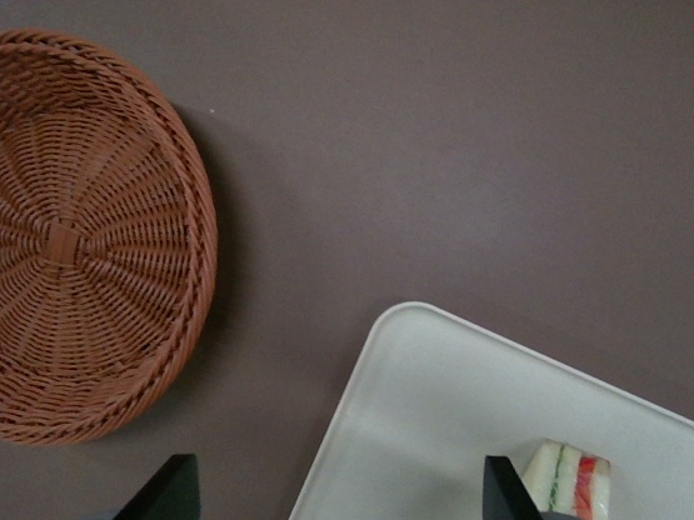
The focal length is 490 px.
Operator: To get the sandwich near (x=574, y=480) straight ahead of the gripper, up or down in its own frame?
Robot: Down.
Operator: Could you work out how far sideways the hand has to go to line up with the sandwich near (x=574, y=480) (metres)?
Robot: 0.140 m right.
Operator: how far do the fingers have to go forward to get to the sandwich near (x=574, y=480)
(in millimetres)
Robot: 140 mm.
